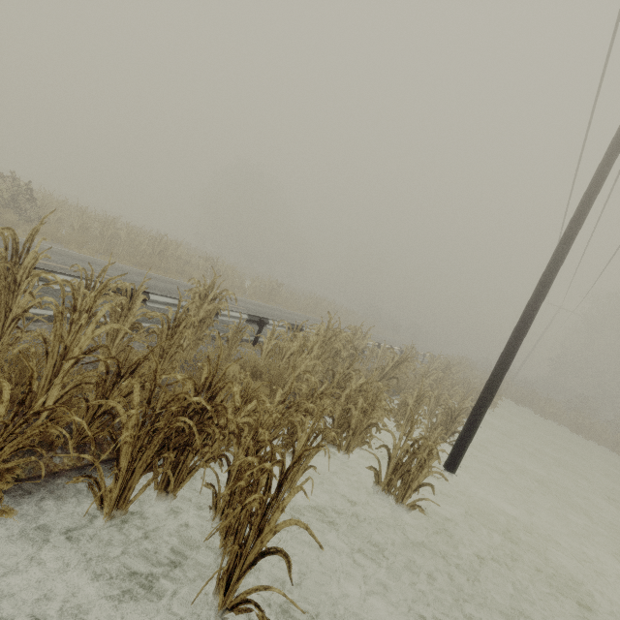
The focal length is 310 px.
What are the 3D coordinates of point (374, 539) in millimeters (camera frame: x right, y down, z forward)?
(955, 3395, 4594)

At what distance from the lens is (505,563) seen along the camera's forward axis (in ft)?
17.8

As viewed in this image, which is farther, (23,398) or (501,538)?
(501,538)

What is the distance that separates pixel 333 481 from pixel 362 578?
175cm

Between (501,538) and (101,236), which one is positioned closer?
(501,538)

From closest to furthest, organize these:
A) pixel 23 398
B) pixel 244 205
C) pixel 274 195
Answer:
pixel 23 398 → pixel 244 205 → pixel 274 195

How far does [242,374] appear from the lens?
4508mm

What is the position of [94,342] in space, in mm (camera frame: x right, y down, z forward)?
(-3210, 483, 4617)

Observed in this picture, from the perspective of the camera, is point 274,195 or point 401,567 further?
point 274,195

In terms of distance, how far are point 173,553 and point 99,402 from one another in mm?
1771

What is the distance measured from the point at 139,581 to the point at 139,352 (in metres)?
3.66

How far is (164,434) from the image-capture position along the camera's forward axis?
9.82 ft

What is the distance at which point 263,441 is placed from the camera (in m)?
2.82

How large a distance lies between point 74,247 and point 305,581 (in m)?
14.9

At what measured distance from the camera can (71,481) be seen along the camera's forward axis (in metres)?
2.84

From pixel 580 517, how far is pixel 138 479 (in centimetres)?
1263

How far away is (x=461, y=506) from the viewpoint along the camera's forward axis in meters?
6.77

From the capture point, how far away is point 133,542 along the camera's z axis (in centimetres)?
309

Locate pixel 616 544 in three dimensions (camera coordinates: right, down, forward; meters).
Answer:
(8.36, 6.41, 8.45)

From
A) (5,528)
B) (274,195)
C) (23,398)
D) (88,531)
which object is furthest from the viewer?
(274,195)

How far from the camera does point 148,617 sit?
2.57 m
